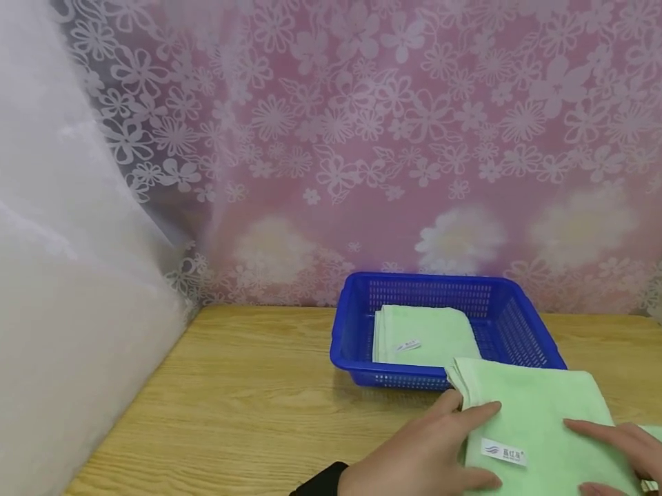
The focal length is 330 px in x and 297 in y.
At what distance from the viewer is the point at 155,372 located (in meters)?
0.635

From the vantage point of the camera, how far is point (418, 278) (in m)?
0.684

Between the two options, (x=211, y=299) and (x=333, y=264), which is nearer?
(x=333, y=264)

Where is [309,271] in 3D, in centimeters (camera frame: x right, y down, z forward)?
(-4.5, 5.5, 71.0)

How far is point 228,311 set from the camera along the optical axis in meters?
0.786

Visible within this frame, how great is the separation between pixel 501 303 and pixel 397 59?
1.769 ft

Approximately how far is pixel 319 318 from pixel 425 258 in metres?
0.277

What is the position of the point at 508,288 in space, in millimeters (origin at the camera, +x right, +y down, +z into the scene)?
(357, 91, 643)

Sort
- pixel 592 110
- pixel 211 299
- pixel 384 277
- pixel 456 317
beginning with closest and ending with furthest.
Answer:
pixel 592 110
pixel 456 317
pixel 384 277
pixel 211 299

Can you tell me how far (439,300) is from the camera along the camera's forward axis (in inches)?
27.56

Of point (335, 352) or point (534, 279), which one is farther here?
point (534, 279)

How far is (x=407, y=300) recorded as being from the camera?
2.314 ft

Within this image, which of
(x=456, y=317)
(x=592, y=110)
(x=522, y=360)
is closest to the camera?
(x=592, y=110)

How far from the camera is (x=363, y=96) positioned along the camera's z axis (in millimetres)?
505

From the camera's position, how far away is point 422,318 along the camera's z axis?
63.8 centimetres

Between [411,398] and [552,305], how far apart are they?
1.335 ft

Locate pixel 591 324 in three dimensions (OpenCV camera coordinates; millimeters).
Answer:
(553, 180, 664)

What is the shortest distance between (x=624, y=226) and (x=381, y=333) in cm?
49.8

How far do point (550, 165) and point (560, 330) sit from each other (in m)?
0.379

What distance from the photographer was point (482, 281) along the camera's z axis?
659 mm

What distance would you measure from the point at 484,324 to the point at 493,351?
0.095 meters

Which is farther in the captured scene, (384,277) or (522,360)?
(384,277)

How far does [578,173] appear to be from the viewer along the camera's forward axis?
0.525m
